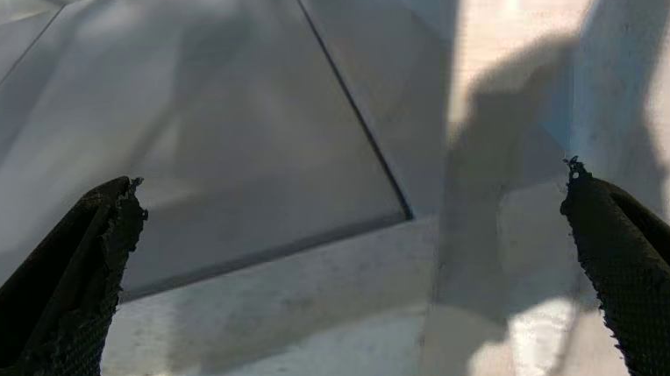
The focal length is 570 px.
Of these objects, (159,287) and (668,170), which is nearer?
(668,170)

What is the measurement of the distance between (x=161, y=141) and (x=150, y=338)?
199 millimetres

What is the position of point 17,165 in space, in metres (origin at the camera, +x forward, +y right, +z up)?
(0.368, -0.215, 0.015)

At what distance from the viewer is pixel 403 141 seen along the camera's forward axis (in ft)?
0.97

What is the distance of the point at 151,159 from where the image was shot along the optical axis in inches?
13.27

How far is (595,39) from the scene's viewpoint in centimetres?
12.9

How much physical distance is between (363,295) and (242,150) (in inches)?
6.60

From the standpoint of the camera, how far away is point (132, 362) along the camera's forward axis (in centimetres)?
17.3

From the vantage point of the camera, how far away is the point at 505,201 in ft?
0.48

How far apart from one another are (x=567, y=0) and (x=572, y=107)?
0.087 ft

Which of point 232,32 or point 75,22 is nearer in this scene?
point 232,32

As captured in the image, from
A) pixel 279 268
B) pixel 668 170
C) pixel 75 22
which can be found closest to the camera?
pixel 668 170

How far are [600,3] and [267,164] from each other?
205 mm

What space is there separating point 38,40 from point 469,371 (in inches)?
25.05

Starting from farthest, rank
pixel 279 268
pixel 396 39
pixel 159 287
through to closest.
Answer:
1. pixel 396 39
2. pixel 159 287
3. pixel 279 268

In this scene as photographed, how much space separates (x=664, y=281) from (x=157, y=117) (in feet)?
1.15

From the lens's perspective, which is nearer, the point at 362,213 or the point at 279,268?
the point at 279,268

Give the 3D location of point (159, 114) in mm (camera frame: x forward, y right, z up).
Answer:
(389, -123, 51)

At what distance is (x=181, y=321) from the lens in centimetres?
18.2

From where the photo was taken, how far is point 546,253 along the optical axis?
0.16 meters

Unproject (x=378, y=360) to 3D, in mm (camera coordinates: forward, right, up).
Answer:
(178, 13, -55)

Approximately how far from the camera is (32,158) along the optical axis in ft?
1.23

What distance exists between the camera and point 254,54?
443 millimetres
